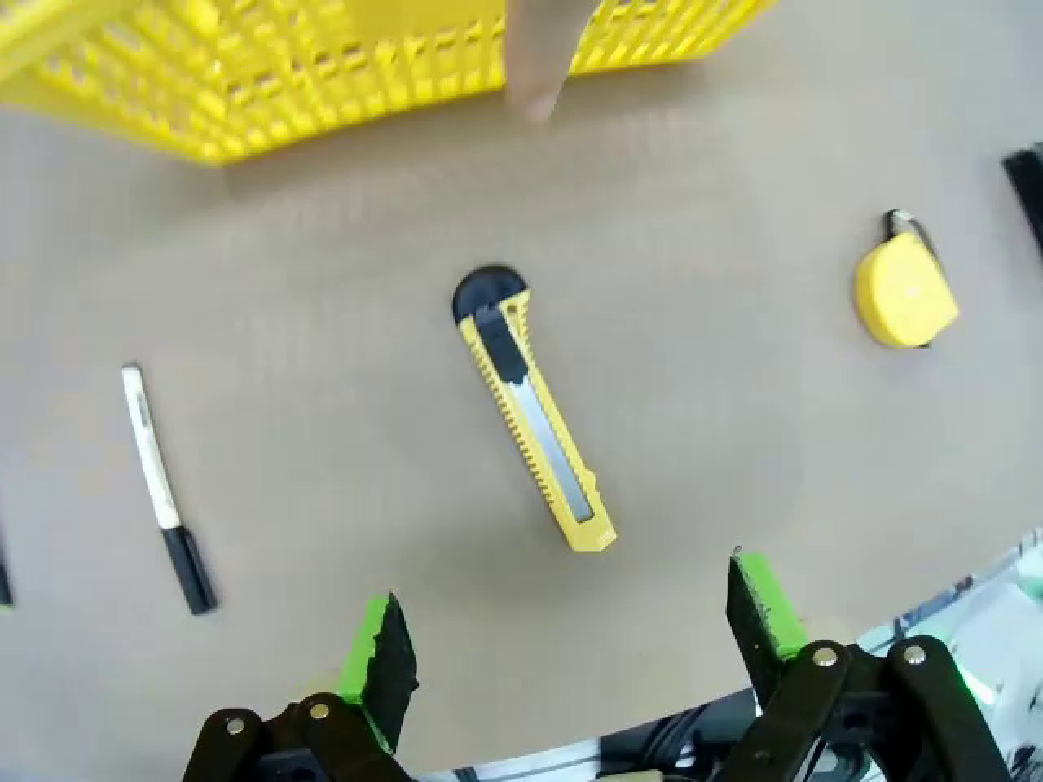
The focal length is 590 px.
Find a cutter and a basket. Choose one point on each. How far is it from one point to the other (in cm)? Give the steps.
Cutter: at (532, 417), depth ~ 27.6 cm
Basket: at (325, 74), depth ~ 19.9 cm
Difference across the image ~ 15.9 cm
Depth difference = 27.6 - 19.9 = 7.7 cm
Distance = sqrt(difference across the image**2 + depth difference**2) = sqrt(15.9**2 + 7.7**2) = 17.7 cm
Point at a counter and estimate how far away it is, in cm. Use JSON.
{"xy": [734, 440], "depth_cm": 28.9}
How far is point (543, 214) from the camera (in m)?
0.279
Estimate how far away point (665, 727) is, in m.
0.427
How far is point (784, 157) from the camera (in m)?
0.286
